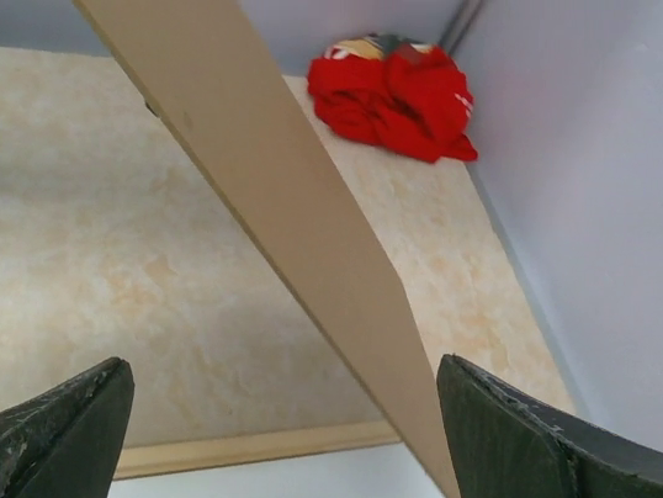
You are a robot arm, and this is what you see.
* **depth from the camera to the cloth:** 733 millimetres
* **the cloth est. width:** 236 millimetres
